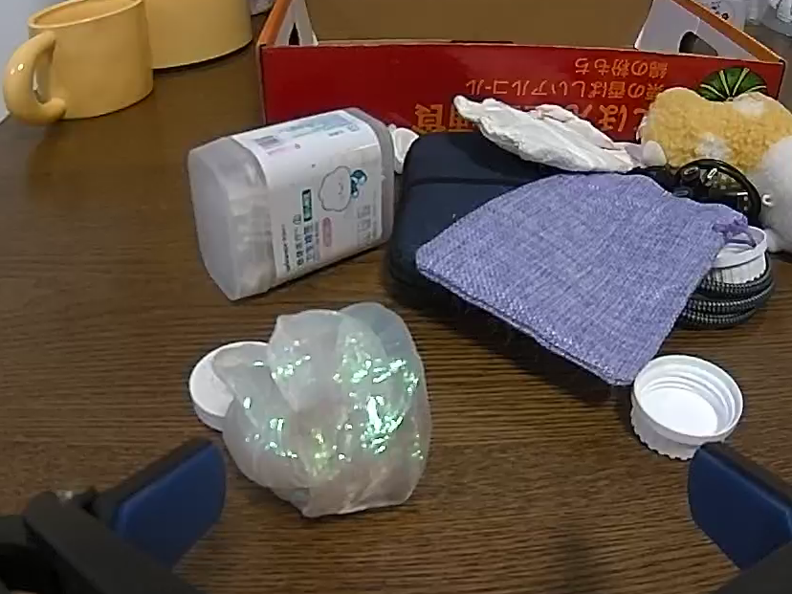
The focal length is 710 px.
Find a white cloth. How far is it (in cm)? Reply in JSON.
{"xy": [544, 140], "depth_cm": 34.2}
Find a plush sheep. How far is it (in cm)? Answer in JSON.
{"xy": [764, 164], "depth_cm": 36.1}
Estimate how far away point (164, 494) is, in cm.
11.2
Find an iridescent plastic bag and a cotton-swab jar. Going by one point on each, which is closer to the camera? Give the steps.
Iridescent plastic bag: pixel (331, 412), depth ≈ 18.9 cm
Cotton-swab jar: pixel (291, 202), depth ≈ 28.6 cm
Comparison: 18.9 < 28.6
Answer: iridescent plastic bag
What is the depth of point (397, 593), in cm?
19.5
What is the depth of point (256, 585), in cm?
19.3
